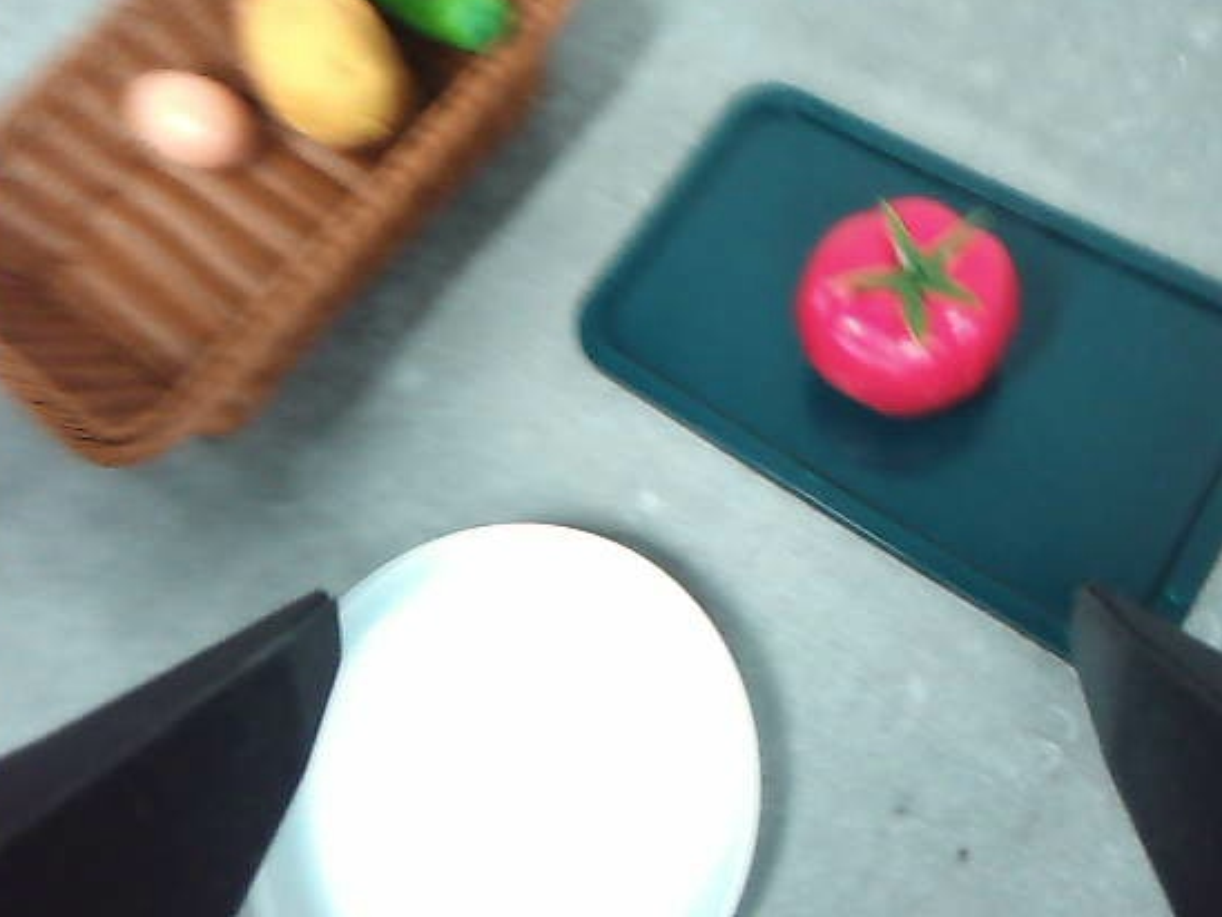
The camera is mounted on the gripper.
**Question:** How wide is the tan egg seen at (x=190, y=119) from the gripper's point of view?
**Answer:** ~0.040 metres

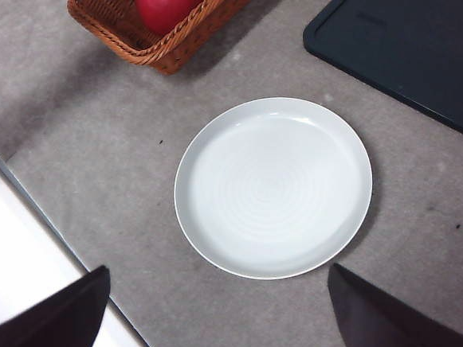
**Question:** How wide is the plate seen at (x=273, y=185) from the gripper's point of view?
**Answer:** ~0.184 metres

